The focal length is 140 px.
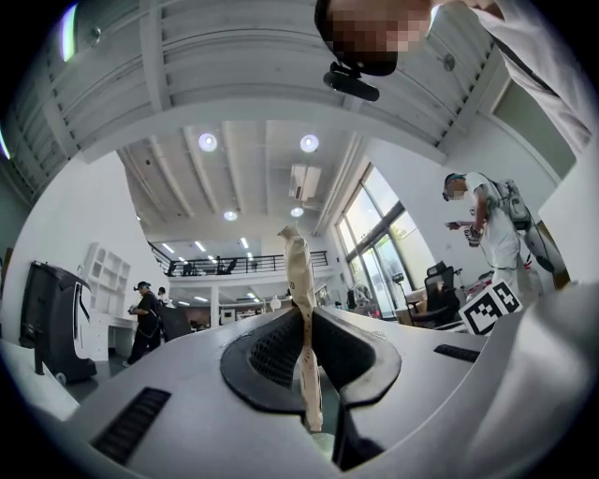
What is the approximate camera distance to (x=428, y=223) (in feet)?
6.681

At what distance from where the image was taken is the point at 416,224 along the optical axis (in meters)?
2.294

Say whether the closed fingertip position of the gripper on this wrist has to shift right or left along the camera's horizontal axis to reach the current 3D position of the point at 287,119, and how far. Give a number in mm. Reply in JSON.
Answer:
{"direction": "left", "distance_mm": 132}

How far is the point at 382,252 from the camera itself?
3725 millimetres

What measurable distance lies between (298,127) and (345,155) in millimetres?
1621

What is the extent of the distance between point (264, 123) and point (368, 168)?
11.074 ft

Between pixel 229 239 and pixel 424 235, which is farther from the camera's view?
pixel 229 239

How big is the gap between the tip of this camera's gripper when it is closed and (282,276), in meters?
5.491

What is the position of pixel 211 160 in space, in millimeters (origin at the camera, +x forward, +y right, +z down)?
(3990, -3112, -2712)

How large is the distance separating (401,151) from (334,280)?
16.718ft

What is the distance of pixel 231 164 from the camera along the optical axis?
4112 mm

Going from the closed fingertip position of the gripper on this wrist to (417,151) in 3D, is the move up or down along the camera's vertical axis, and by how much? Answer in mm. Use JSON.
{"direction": "up", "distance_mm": 1241}

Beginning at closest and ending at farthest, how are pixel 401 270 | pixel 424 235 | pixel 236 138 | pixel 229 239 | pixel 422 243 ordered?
1. pixel 424 235
2. pixel 422 243
3. pixel 401 270
4. pixel 236 138
5. pixel 229 239

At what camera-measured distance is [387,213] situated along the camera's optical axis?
3269 millimetres

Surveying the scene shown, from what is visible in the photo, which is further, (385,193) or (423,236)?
(385,193)

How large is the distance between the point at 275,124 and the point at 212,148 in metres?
1.852

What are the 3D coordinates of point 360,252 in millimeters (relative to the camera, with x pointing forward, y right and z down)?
(4582, 2000, 437)

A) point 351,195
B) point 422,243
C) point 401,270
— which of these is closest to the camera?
point 422,243

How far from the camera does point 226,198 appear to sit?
17.839 feet

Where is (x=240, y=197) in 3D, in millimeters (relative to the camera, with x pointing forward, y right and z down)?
(5319, -2493, -1677)

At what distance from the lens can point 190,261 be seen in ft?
17.137

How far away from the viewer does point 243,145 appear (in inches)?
151.43

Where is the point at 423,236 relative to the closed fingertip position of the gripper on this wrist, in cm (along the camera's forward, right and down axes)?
(203.9, 224.8, -11.0)

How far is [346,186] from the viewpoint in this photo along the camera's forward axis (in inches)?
174.71

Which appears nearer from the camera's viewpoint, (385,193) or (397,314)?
(397,314)

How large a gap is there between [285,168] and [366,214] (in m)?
3.163

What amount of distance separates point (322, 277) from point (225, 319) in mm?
4050
